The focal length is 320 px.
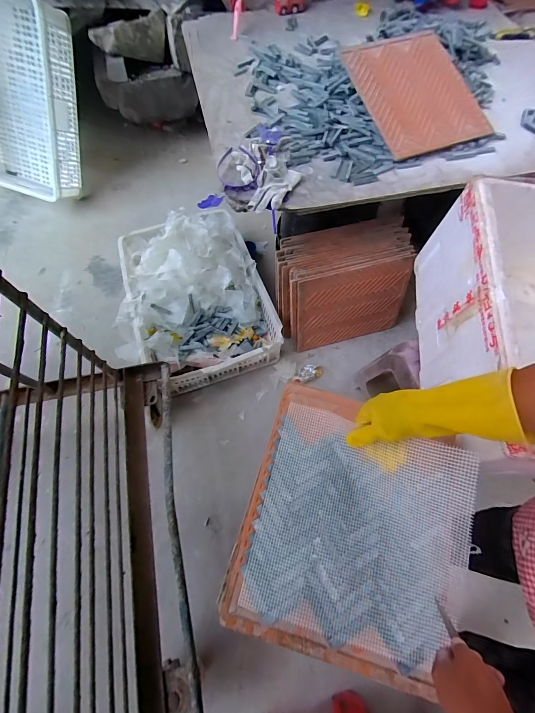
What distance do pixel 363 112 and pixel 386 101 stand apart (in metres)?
0.05

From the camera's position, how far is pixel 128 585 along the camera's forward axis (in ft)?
2.08

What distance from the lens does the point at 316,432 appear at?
527mm

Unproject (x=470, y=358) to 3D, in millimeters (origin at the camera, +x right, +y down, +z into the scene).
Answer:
(347, 3, 548)

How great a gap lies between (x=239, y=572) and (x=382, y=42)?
1.21 m

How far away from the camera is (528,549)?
501 millimetres

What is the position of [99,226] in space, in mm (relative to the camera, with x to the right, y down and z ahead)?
(-619, -477, 1182)

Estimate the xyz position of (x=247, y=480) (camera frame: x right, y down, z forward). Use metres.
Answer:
(-0.060, 0.366, 0.949)

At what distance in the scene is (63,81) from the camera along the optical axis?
99.0 cm

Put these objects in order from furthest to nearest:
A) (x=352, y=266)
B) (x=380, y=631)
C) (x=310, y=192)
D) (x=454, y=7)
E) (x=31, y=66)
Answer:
(x=454, y=7) → (x=31, y=66) → (x=352, y=266) → (x=310, y=192) → (x=380, y=631)

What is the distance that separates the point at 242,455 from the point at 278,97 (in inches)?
38.58

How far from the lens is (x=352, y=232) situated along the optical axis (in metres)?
0.88

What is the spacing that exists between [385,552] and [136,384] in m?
0.66

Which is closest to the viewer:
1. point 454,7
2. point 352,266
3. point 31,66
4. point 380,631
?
point 380,631

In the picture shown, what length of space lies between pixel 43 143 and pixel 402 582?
5.167ft

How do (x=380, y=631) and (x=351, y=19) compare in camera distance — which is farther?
(x=351, y=19)

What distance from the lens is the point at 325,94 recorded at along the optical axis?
819mm

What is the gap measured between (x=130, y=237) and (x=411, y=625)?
1141 mm

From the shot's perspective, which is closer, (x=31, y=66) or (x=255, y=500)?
(x=255, y=500)

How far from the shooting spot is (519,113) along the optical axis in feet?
2.79

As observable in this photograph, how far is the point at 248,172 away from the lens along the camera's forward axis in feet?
2.31

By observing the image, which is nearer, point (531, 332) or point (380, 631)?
point (380, 631)

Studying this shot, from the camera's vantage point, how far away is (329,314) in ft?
3.19
